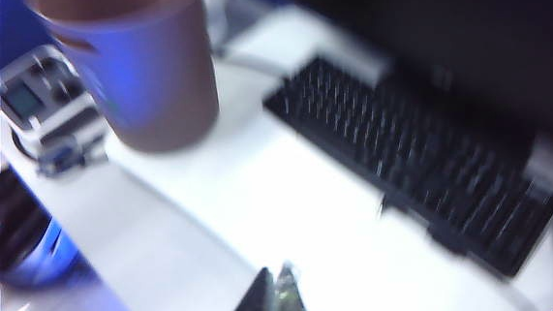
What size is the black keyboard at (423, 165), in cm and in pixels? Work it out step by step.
Physical size ~ 44.3 cm
Edges: (284, 80), (538, 236)
Apparent size = sqrt((538 - 284)**2 + (236 - 80)**2) = 298 px
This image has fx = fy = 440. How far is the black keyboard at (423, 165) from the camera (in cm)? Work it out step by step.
Distance = focal length * physical size / apparent size = 440 * 44.3 / 298 = 65.4 cm
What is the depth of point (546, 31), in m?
0.464
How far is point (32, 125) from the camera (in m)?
0.735
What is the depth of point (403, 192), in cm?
61.9
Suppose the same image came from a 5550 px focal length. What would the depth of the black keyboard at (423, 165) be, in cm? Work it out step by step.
Distance = focal length * physical size / apparent size = 5550 * 44.3 / 298 = 825.1 cm
